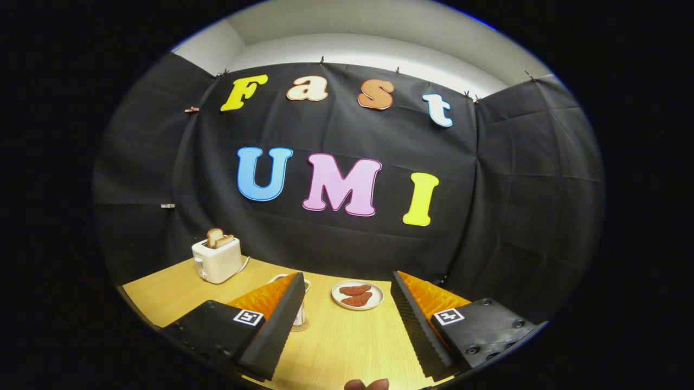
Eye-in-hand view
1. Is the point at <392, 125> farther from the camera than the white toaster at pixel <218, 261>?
Yes.
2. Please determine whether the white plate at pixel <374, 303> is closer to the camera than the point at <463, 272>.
Yes.
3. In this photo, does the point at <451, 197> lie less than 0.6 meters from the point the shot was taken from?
No.
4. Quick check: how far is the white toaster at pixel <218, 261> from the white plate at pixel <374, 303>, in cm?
They're about 59.4 centimeters apart.
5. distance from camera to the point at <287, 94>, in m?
Close to 0.784 meters.
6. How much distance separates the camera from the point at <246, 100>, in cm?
Roughly 77.3 centimeters.
